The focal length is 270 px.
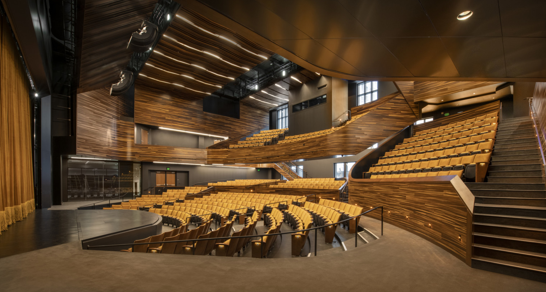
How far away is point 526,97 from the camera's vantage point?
672 cm

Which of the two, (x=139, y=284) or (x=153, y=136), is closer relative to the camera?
(x=139, y=284)

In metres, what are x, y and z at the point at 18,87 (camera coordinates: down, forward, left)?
(-1.06, 4.90, 4.59)

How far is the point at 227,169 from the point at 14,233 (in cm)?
1079

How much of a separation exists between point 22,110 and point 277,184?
7.00 metres

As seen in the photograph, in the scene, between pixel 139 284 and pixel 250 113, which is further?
pixel 250 113

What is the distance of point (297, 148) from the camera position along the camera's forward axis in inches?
423

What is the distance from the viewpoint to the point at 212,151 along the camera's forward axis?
12.9m

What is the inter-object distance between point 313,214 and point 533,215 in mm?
3091

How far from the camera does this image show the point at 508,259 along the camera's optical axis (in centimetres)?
235

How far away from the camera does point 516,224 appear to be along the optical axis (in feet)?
8.45

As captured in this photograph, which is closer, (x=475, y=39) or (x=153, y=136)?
(x=475, y=39)

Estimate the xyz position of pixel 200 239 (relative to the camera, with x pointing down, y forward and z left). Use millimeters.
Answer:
(1024, 2964, 790)

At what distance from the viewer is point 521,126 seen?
199 inches

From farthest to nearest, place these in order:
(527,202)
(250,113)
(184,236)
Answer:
(250,113) → (184,236) → (527,202)

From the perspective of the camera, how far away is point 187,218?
18.4 ft

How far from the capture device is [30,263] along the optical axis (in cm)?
240

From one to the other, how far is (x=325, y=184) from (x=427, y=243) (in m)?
4.63

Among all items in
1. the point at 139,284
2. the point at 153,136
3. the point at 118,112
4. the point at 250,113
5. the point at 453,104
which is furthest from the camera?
the point at 250,113

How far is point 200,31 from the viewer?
778 centimetres

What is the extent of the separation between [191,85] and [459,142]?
982 cm

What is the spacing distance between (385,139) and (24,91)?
9.26 metres

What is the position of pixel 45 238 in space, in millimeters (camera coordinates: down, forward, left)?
(1125, 3297, 2762)
